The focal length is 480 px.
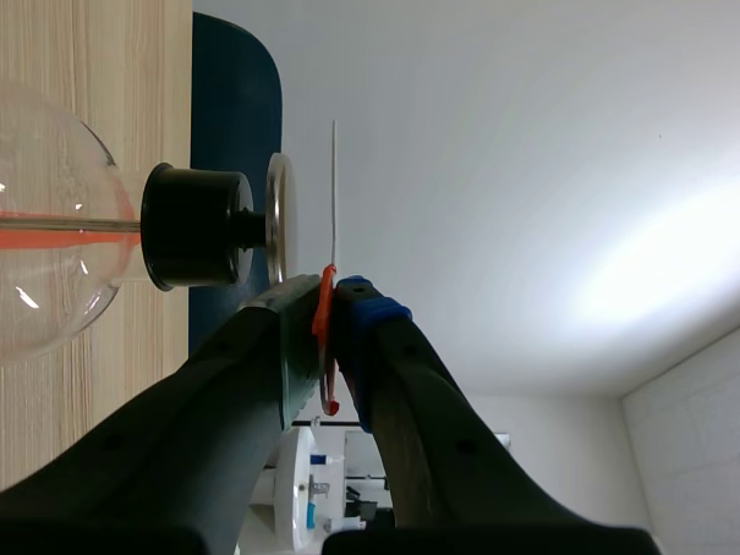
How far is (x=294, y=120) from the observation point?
1063 millimetres

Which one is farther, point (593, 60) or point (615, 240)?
point (615, 240)

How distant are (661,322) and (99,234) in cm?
204.2

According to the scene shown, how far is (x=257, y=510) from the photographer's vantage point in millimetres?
2176

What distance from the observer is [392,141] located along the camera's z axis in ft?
3.640

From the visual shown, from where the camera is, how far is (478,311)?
5.750 feet

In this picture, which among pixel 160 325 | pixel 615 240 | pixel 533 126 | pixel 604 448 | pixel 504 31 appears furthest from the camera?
pixel 604 448

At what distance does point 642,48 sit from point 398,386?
42.25 inches

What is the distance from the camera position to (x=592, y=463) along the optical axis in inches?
91.99

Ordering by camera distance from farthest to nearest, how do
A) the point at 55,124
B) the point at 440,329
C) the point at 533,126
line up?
the point at 440,329 → the point at 533,126 → the point at 55,124

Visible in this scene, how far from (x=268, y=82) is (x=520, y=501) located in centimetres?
62.2

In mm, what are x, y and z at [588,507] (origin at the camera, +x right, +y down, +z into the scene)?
(1045, 1102, 2242)

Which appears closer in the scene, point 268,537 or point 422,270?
point 422,270

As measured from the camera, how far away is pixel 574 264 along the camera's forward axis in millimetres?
1497

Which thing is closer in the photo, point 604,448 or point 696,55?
point 696,55

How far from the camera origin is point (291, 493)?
207.7 cm

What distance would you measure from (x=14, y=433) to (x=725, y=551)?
2.405m

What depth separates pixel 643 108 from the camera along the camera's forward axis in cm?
101.1

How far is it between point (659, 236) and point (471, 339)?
0.813 meters

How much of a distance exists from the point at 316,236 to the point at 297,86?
50.1cm

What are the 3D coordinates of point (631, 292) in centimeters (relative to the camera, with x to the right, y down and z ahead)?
(90.2, 5.3, 162.7)

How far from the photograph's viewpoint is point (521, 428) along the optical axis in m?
2.422

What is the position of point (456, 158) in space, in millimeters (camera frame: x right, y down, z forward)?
(208, -286, 1145)
